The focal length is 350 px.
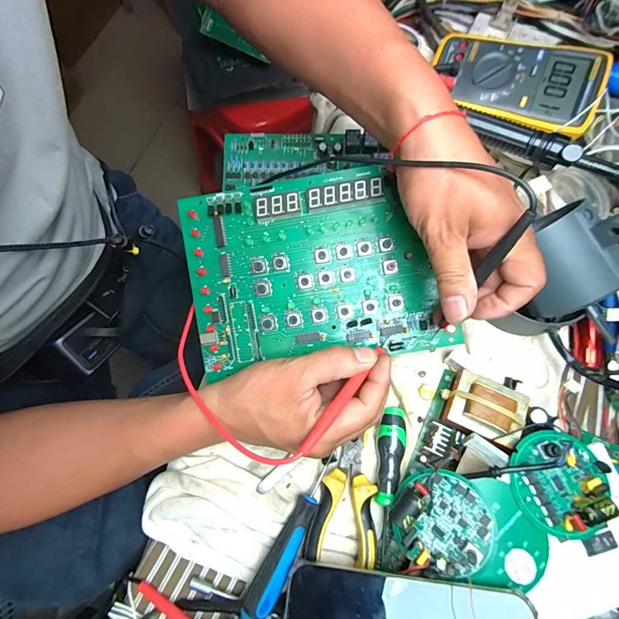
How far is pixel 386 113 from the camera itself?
23.1 cm

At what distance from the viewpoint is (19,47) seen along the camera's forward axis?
199mm

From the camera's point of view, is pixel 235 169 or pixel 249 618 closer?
pixel 249 618

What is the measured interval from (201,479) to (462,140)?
31.4cm

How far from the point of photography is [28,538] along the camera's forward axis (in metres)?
0.29

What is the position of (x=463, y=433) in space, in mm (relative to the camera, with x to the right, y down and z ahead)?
(128, 103, 290)

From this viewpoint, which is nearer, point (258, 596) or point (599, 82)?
point (258, 596)

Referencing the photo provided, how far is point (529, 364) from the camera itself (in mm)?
333

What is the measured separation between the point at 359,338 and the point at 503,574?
19.2cm

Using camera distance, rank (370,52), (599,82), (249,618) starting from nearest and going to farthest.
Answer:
(370,52)
(249,618)
(599,82)

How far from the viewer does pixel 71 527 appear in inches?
11.88

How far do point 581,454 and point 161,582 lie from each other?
34.7 centimetres

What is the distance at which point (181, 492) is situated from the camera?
29.0 centimetres

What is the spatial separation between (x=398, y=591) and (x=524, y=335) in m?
0.25

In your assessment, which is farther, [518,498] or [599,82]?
[599,82]

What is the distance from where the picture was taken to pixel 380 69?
0.729ft

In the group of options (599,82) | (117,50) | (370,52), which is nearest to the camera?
(370,52)

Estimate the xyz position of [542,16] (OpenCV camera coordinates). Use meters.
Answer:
(0.293, -0.368, 0.437)

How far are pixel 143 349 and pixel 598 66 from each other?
0.65 meters

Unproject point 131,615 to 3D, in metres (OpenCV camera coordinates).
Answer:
(-0.142, 0.244, 0.277)

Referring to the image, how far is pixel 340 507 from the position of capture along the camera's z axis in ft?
0.97

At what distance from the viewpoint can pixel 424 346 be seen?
292mm

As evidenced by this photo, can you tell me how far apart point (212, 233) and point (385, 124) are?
16.0 cm
